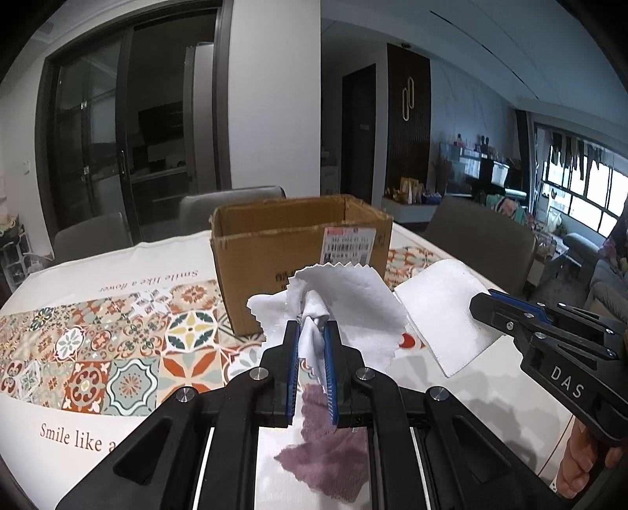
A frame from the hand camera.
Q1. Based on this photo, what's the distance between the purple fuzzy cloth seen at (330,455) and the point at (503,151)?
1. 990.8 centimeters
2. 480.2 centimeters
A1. 2

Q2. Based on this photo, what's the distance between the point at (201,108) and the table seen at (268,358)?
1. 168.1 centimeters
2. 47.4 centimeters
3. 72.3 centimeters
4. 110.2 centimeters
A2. 1

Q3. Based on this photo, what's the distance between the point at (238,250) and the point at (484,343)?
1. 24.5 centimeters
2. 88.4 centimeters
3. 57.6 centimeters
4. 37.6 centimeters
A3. 1

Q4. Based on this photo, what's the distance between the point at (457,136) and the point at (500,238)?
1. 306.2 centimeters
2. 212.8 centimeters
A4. 1

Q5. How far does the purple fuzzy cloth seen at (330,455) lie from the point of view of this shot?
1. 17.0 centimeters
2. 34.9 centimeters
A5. 1

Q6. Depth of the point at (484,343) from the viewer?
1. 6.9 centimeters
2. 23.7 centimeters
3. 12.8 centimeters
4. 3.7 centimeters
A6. 3

